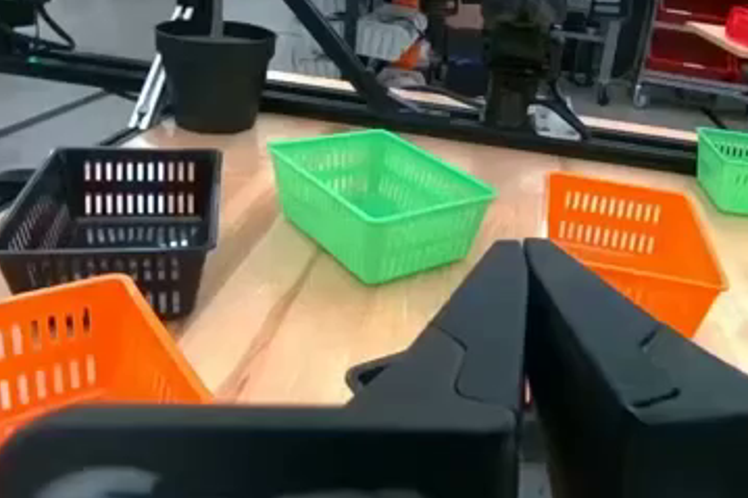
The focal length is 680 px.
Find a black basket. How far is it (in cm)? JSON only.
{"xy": [113, 215], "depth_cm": 47.9}
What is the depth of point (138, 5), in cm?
344.3
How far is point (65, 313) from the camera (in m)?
0.306
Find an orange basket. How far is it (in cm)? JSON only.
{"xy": [624, 226], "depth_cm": 52.9}
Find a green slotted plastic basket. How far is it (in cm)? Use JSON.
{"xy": [405, 236], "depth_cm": 43.5}
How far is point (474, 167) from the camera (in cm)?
67.9
